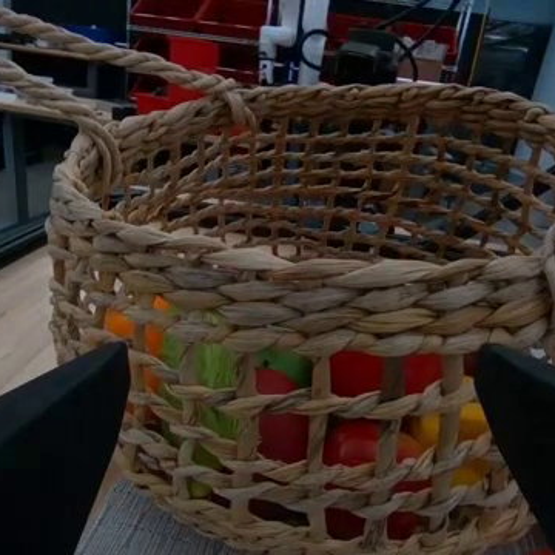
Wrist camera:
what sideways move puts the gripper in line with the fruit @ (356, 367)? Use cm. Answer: Right by 2.0 cm.
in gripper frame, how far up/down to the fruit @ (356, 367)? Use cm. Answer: Down by 2.9 cm.
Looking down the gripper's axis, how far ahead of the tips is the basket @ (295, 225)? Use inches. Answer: Approximately 11.5 in.
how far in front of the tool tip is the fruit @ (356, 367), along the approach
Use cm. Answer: Approximately 5.2 cm.
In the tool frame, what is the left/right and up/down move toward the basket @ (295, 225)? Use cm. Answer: Right by 1.2 cm / down by 3.8 cm.
